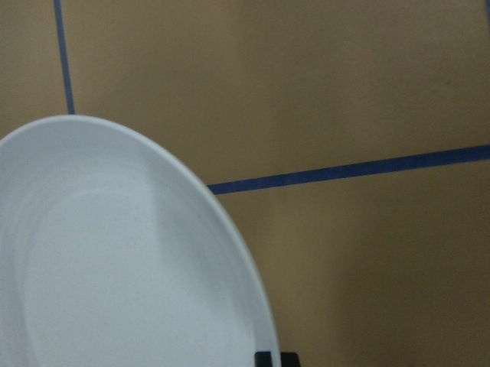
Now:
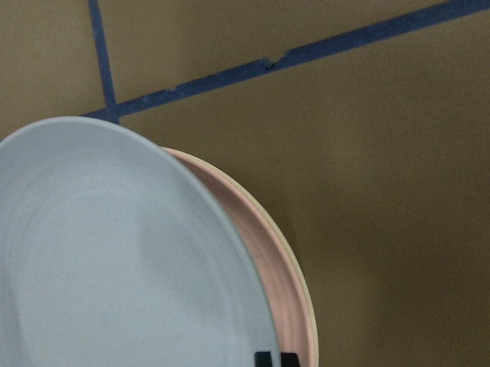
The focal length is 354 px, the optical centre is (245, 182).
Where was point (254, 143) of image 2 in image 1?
hidden
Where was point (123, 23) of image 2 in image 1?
hidden
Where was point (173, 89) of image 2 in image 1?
hidden
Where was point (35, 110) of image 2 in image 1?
hidden
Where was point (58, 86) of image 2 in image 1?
hidden
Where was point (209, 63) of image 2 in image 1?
hidden
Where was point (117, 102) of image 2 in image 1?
hidden
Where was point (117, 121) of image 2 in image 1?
hidden
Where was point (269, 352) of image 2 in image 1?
on the gripper
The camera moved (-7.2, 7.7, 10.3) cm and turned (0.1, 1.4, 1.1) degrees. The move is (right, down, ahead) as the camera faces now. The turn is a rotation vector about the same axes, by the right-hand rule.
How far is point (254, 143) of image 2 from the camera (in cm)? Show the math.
In image 1: hidden, so can't triangulate
Estimated depth ≈ 22.5 cm
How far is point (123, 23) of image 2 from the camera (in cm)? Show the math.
In image 1: hidden, so can't triangulate
Estimated depth ≈ 25.9 cm
